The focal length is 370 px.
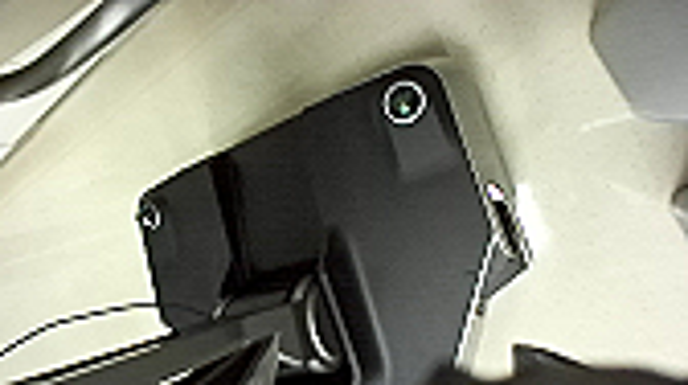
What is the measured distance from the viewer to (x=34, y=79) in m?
0.319

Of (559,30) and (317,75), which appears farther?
(317,75)

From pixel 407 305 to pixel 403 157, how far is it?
0.196 m

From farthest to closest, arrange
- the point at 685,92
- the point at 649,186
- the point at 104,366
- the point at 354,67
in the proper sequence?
the point at 354,67
the point at 649,186
the point at 685,92
the point at 104,366

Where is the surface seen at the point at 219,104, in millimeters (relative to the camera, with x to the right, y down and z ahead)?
(-323, -230, 963)

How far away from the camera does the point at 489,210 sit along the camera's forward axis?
448mm

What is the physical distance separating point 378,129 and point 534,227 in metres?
0.395

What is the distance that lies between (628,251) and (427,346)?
1.399 ft

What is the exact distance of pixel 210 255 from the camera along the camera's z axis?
2.167ft

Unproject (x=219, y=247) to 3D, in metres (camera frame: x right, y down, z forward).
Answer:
(-0.218, 0.097, 0.650)

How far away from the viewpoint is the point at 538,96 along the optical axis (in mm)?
658

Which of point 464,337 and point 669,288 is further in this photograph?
point 669,288

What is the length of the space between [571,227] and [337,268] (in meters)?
0.447

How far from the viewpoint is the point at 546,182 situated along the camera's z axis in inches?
26.54

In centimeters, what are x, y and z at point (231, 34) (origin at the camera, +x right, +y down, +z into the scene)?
(-27.6, -39.1, 91.4)

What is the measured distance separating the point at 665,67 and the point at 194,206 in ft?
2.286

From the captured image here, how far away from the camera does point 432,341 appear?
47.7 cm

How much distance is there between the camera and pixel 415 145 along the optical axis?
48.1 centimetres

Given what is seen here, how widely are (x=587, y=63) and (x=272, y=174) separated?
565 mm

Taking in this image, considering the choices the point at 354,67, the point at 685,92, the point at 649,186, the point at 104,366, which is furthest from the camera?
the point at 354,67

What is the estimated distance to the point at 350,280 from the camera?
521 millimetres

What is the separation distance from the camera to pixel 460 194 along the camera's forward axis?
0.459m
